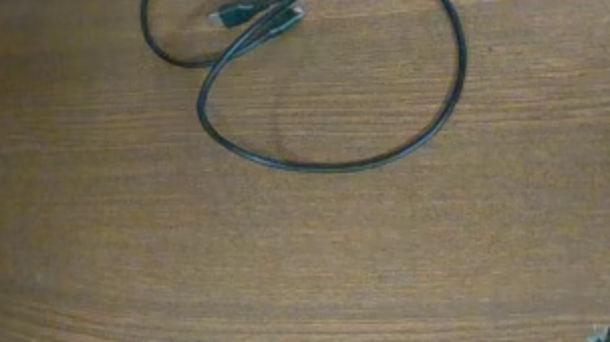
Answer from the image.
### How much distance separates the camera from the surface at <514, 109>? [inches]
About 19 in.

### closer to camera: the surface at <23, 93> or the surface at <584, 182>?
The surface at <584, 182>.

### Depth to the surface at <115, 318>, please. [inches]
Roughly 21 in.

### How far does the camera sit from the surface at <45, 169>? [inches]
23 in.

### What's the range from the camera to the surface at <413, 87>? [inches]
Somewhere near 20 in.

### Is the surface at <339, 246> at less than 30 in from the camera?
yep

